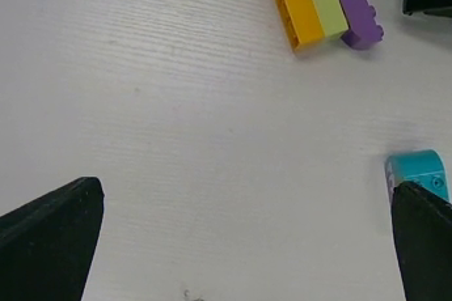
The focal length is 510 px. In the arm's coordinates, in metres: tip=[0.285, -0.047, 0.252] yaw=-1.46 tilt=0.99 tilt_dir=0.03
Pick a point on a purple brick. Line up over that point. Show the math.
Purple brick: pixel (364, 33)
Spot straight below the gripper: (215, 186)
Error right in the image ≈ 0.104 m
Error up in the image ≈ 0.112 m
Image right, in the arm's axes = (cos(yaw), sin(yaw)) = (cos(-1.46), sin(-1.46)) = (0.111, -0.994)
Image up, in the arm's axes = (-sin(yaw), cos(yaw)) = (0.994, 0.111)
Move = error right * image right + error up * image up = 0.104 * (0.111, -0.994) + 0.112 * (0.994, 0.111) = (0.123, -0.091) m
Target = tip + move = (0.285, -0.047) + (0.123, -0.091) = (0.408, -0.138) m
Length of the move = sqrt(0.123^2 + (-0.091)^2) = 0.153 m
Lined up already (within 0.02 m)? 0.153 >= 0.02, so no
